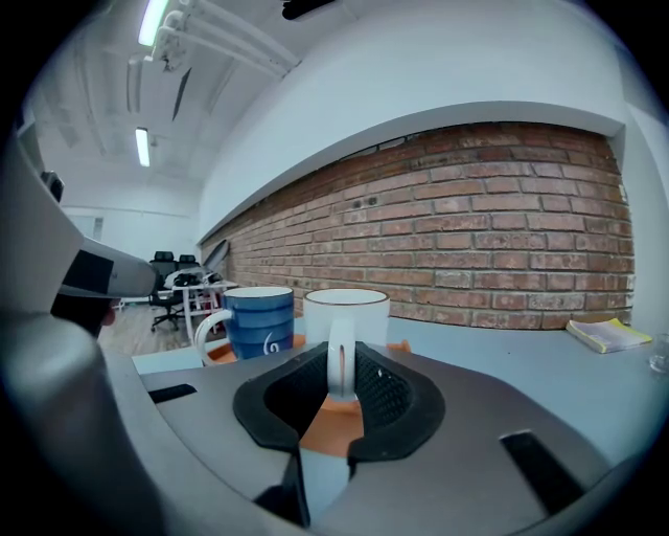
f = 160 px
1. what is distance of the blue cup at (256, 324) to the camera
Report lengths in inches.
5.1 inches
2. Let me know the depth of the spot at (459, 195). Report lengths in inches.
15.9 inches
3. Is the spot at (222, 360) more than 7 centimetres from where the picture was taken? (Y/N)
Y
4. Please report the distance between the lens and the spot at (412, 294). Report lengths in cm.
49.7 centimetres
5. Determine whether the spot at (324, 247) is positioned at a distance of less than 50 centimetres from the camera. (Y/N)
N
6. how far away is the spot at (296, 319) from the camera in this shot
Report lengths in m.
0.520 metres
